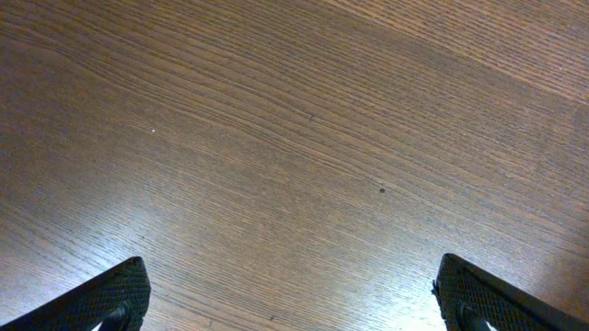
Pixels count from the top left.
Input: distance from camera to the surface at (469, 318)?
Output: Estimated at 8.2 centimeters.
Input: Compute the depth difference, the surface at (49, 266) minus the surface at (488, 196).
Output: Just about 4.0 centimeters.
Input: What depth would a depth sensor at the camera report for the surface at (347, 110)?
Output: I'd estimate 21.5 centimeters.
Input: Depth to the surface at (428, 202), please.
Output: 22.5 centimeters, roughly.
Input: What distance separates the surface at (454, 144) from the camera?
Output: The depth is 21.4 centimeters.
